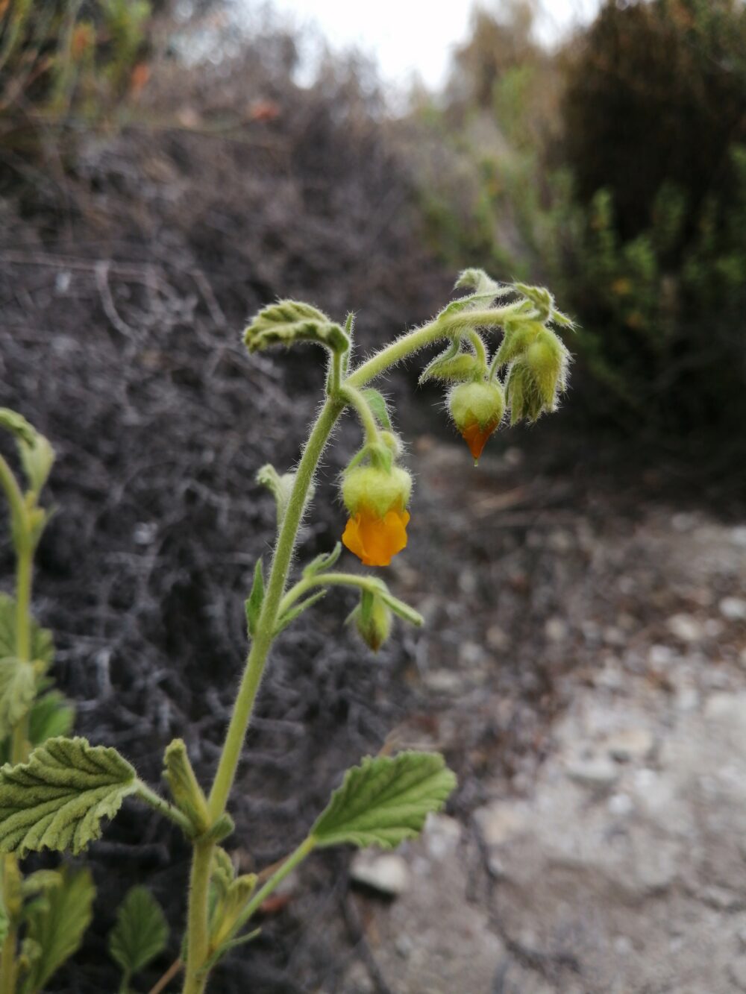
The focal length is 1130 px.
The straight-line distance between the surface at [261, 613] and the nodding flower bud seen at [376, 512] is 0.028 m.
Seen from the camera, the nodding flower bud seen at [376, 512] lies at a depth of 0.182 m.
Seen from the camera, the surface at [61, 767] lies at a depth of 0.184 m.
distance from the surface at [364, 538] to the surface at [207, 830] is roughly 0.058 m
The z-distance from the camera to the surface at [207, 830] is 0.193 m.
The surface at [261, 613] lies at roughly 0.192 m from the camera.
